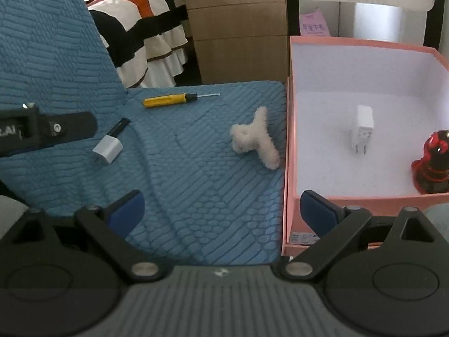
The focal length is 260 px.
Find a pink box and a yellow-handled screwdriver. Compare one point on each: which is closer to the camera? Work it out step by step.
Pink box: at (415, 94), depth ≈ 43.4 cm
Yellow-handled screwdriver: at (172, 99), depth ≈ 52.1 cm
Compare the depths: 43.4 < 52.1
Answer: pink box
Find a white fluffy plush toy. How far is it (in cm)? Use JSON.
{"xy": [252, 136], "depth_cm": 37.9}
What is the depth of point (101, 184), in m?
0.398
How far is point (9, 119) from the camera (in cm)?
9.0
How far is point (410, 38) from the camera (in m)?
0.569
